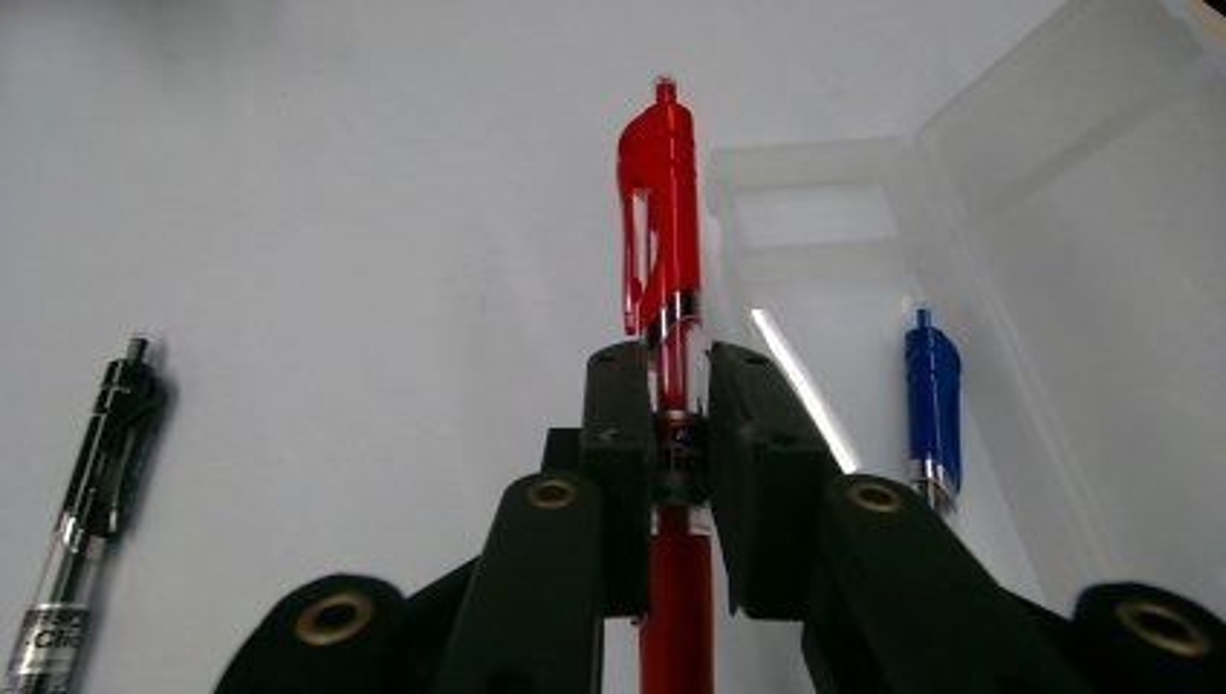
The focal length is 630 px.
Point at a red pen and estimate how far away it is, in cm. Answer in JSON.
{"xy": [660, 189], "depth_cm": 10.1}
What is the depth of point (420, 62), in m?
0.26
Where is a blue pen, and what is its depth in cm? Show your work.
Position in the image: (935, 394)
Edge pixels: (909, 409), (958, 406)
Span in pixels = sqrt((958 - 909)^2 + (409 - 406)^2) = 49 px
Actual span ≈ 1.4 cm
Distance from the camera = focal length * actual span / span in pixels = 630 * 1.4 / 49 = 18.0 cm
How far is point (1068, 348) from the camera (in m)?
0.17
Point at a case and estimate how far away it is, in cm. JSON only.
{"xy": [1016, 290], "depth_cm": 18.4}
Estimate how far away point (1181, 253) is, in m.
0.14
